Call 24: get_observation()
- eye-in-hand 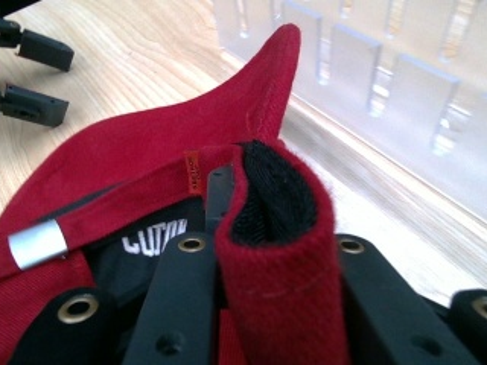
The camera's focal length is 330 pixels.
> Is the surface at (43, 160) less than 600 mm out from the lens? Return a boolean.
True
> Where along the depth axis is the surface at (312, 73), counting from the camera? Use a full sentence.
The surface at (312, 73) is at a depth of 213 mm.
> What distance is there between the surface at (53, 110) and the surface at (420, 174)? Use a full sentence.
The segment joining the surface at (53, 110) and the surface at (420, 174) has a length of 245 mm.
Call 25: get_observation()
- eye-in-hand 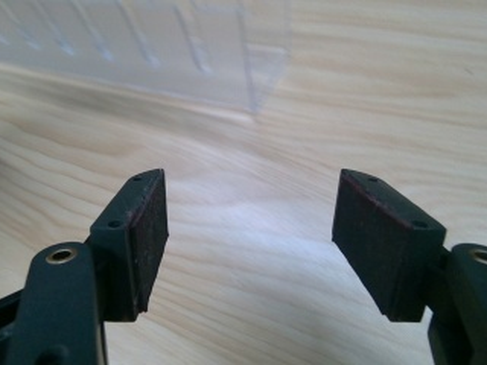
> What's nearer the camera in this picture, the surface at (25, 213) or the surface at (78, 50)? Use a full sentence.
Of the surface at (25, 213) and the surface at (78, 50), the lower depth value goes to the surface at (25, 213).
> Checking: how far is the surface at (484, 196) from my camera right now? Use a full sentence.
The distance from the camera to the surface at (484, 196) is 163 mm.
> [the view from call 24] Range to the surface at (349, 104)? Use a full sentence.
Seen from the camera, the surface at (349, 104) lies at a depth of 204 mm.
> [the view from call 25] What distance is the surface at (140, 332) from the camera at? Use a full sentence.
The depth at the surface at (140, 332) is 146 mm.
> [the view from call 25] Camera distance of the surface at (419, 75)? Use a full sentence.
The estimated depth of the surface at (419, 75) from the camera is 212 mm.
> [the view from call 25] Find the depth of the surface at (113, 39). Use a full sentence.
Seen from the camera, the surface at (113, 39) lies at a depth of 207 mm.
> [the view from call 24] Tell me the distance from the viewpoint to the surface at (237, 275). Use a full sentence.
By my estimate, the surface at (237, 275) is 61 mm from the camera.
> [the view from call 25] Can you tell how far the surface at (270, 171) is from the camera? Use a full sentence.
The surface at (270, 171) sits 185 mm from the camera.
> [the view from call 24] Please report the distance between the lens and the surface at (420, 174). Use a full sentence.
From the lens, the surface at (420, 174) is about 192 mm away.
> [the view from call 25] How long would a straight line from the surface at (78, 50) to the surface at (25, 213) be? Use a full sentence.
Measured in 3D, the distance from the surface at (78, 50) to the surface at (25, 213) is 122 mm.
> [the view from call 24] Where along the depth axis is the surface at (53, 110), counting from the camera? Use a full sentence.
The distance between the camera and the surface at (53, 110) comes out to 231 mm.
